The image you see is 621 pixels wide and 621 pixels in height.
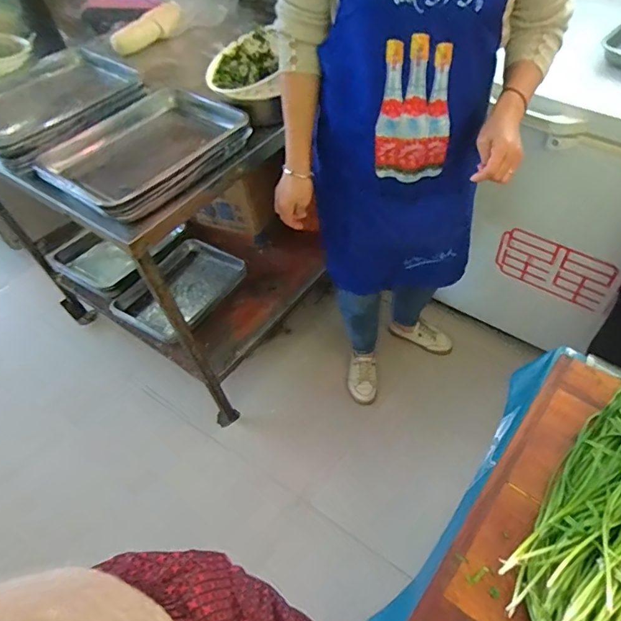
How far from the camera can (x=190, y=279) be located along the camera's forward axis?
5.509 feet

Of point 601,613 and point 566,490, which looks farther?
point 566,490

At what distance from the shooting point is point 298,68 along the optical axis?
899 mm

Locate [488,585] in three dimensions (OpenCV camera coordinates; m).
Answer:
(0.210, 0.326, 0.505)

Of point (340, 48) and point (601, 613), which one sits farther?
point (340, 48)

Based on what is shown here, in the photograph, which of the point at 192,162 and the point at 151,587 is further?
the point at 192,162

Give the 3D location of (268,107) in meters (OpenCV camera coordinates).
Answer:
(-0.085, -0.452, 1.123)

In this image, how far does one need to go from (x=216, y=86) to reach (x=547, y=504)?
1.12 m

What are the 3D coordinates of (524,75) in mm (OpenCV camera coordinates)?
(371, -400, 803)

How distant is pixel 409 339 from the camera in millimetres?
1597

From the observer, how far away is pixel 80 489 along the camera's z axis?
1.62m

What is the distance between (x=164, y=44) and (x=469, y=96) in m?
1.07

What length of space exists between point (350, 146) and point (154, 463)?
4.076ft

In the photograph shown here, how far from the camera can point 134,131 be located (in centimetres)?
126.0

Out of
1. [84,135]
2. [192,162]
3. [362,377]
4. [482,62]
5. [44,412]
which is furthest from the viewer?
[44,412]

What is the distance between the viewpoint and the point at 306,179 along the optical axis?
38.53 inches

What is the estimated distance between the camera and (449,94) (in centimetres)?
80.8

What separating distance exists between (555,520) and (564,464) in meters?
0.10

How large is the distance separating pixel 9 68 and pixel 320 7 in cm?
96.1

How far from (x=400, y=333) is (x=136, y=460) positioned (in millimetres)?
1002

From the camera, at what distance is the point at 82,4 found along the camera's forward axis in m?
2.33

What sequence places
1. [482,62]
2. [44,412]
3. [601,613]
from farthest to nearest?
[44,412], [482,62], [601,613]

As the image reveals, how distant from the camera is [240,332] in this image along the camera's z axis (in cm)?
157.1
